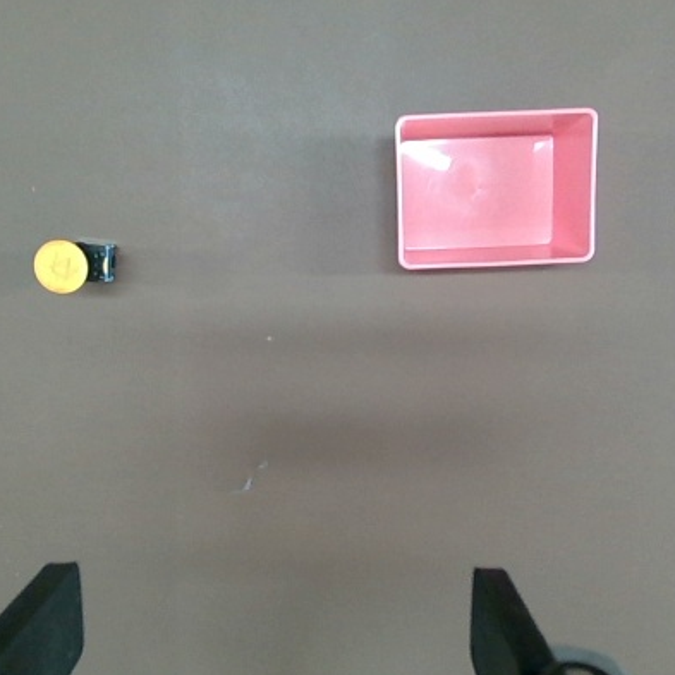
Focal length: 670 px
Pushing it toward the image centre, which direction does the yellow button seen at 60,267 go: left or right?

right

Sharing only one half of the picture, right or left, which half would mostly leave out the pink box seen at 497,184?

left

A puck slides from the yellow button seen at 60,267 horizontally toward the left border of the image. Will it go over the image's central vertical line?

no

